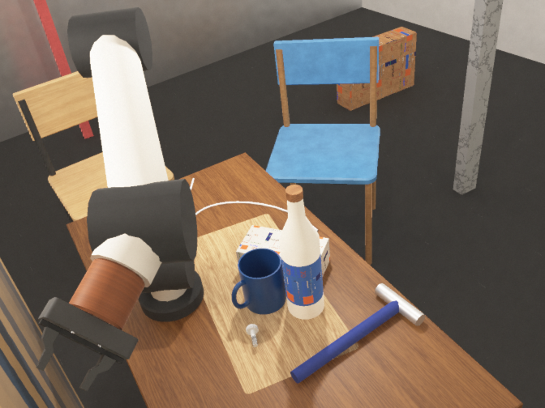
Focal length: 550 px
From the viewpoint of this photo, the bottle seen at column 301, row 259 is 1.019 m away.
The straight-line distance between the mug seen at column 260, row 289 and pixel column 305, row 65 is 1.416 m.
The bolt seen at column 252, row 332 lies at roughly 1.088 m from the camera.
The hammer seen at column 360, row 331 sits 1.055 m from the camera.
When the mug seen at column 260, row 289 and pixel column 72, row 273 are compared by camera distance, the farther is pixel column 72, row 273.
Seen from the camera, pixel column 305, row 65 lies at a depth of 2.290 m.
